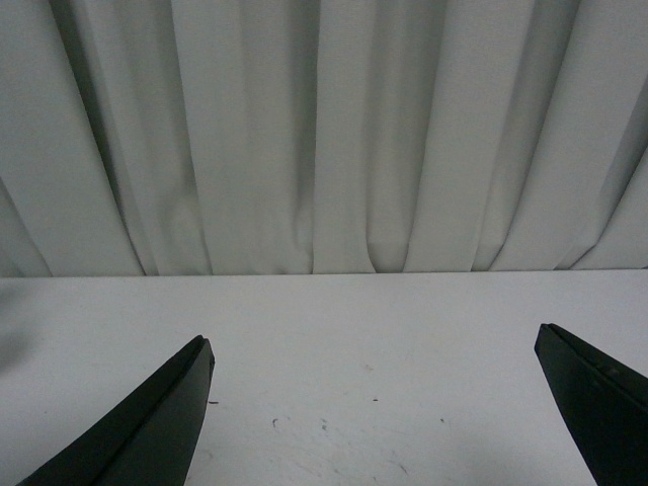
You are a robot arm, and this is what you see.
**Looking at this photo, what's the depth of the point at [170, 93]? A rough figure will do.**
437 millimetres

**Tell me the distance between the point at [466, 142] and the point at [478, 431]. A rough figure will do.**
299 millimetres

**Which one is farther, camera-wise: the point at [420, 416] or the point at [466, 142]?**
The point at [466, 142]

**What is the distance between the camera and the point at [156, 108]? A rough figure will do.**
442 millimetres

